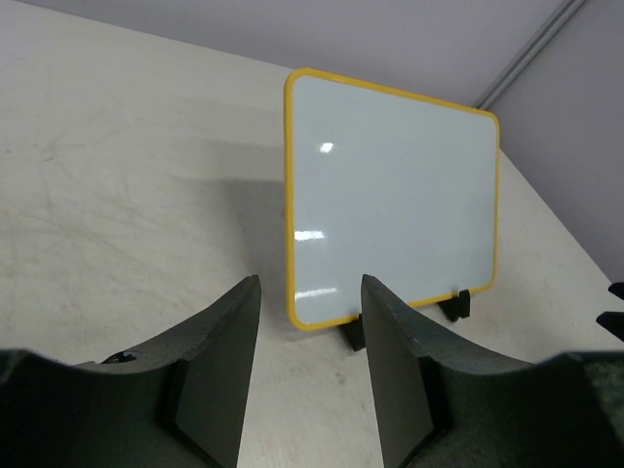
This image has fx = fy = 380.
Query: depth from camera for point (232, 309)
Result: 4.1 inches, roughly.
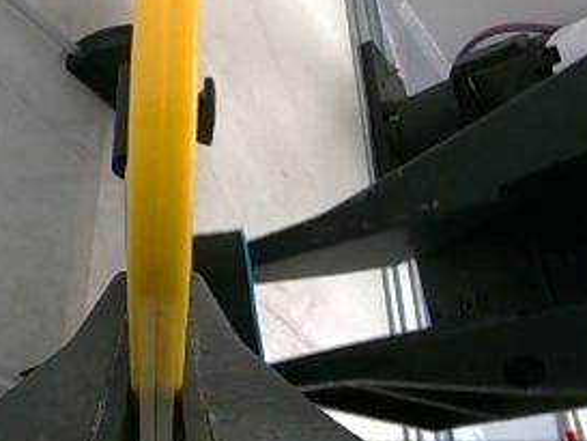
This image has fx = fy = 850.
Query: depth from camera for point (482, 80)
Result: 25.1 inches, roughly.
